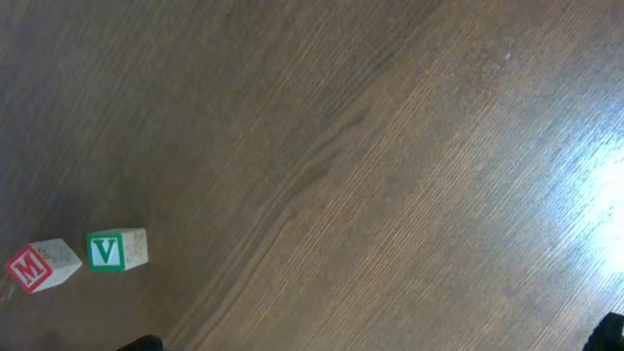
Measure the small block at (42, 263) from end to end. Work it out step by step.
Physical size ~ 3.9 cm
Endpoints: (27, 245), (59, 284)
Apparent size = sqrt((59 - 27)**2 + (284 - 245)**2) = 50 px
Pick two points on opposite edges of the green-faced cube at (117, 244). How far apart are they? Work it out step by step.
Physical size ~ 3.2 cm
Endpoints: (117, 229), (117, 270)
Apparent size = 270 - 229 = 41 px
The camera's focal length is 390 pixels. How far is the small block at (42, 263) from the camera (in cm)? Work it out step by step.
Distance from the camera = focal length * physical size / apparent size = 390 * 3.9 / 50 = 30.4 cm
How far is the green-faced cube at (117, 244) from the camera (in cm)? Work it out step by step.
Distance from the camera = focal length * physical size / apparent size = 390 * 3.2 / 41 = 30.4 cm
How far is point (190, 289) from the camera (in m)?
0.334
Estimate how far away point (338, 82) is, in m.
0.306
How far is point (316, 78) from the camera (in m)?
0.307
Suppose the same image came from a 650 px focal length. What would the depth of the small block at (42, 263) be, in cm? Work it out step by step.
Distance from the camera = focal length * physical size / apparent size = 650 * 3.9 / 50 = 50.7 cm
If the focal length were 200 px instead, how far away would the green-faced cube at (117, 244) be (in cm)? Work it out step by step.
Distance from the camera = focal length * physical size / apparent size = 200 * 3.2 / 41 = 15.6 cm
